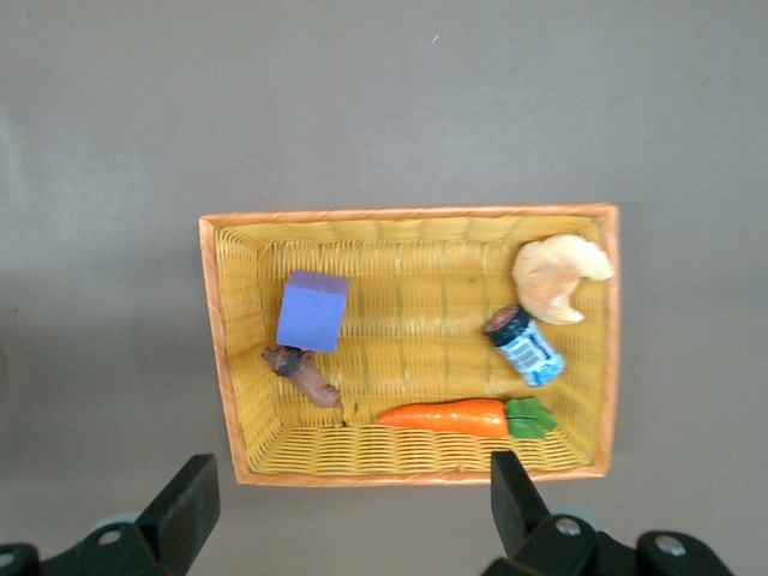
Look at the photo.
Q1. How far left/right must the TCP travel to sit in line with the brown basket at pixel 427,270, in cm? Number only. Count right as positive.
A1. 5.8

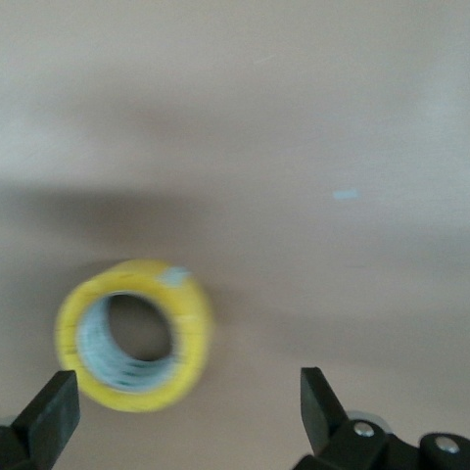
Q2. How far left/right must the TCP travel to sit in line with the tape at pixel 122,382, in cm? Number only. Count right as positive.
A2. -5.8

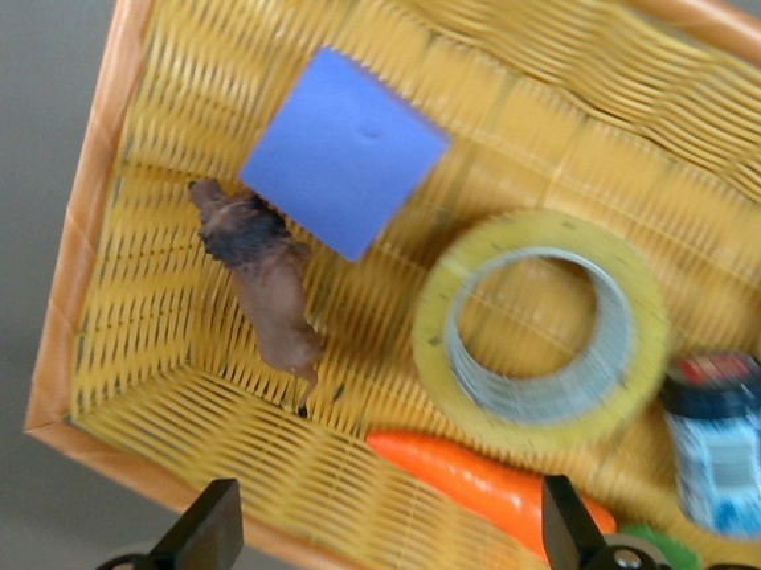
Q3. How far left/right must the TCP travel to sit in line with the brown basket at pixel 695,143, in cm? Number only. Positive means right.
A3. 13.4

